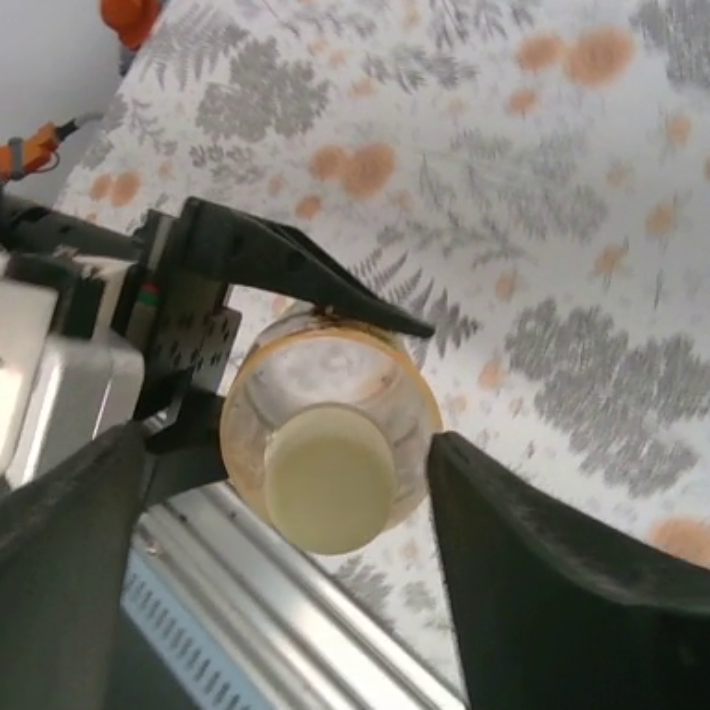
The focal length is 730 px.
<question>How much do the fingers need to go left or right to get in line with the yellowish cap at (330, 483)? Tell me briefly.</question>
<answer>Probably 1.0 centimetres right.</answer>
